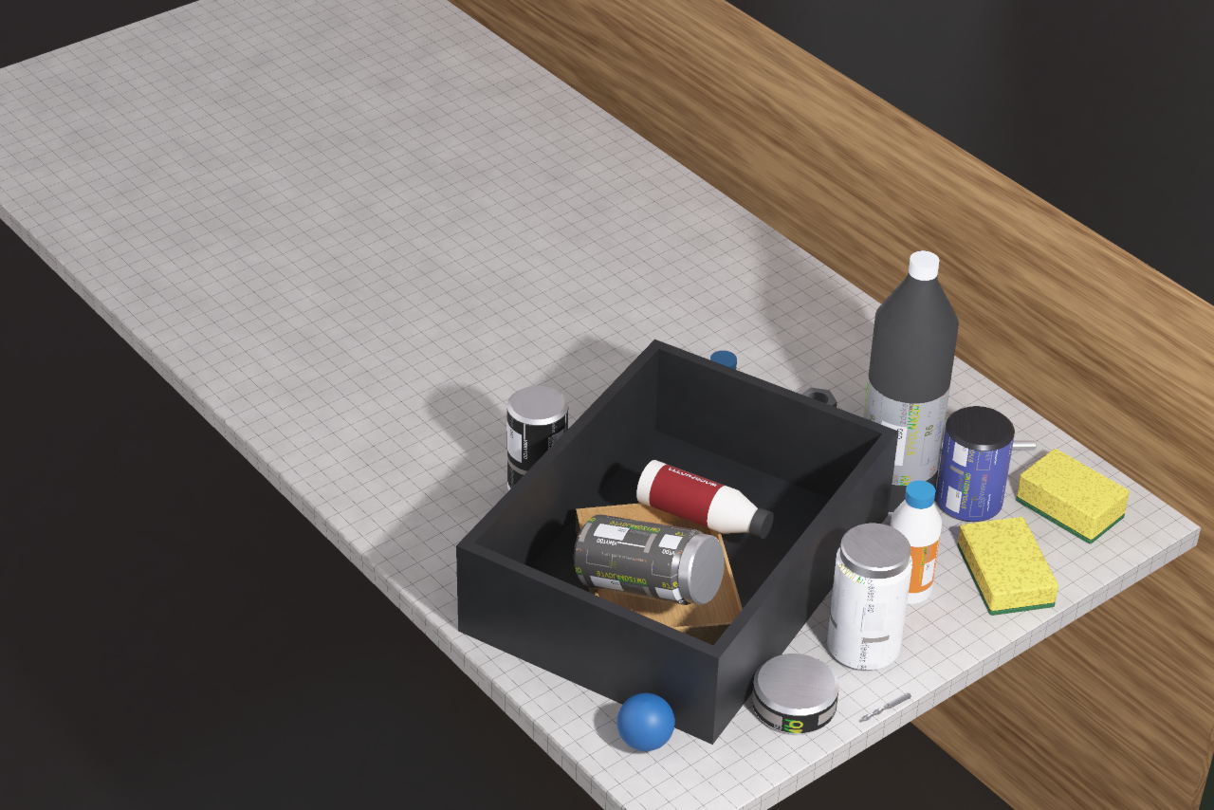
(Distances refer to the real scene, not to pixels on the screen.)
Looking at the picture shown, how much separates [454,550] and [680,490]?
253 millimetres

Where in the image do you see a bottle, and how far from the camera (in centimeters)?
(701,501), 253.9 centimeters

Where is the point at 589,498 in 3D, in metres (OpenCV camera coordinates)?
(-0.019, 0.102, 2.649)

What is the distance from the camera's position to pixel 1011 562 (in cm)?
254.8

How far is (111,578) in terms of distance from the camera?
3657 millimetres

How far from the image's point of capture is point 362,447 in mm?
2720

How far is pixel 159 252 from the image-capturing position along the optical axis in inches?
118.12

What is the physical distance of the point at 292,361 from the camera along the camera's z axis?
2837mm

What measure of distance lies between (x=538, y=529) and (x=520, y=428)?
0.112 m

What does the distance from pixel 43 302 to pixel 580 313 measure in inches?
62.28

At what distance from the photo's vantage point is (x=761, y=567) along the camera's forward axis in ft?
8.453

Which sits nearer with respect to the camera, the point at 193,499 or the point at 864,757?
the point at 864,757

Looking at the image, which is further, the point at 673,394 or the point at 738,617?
the point at 673,394

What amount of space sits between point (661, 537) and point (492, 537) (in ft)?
0.578

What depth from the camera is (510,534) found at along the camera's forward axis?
2497 mm

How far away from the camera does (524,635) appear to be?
96.17 inches

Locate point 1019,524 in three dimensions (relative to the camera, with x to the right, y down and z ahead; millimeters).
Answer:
(443, 128, 2596)

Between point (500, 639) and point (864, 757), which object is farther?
point (864, 757)
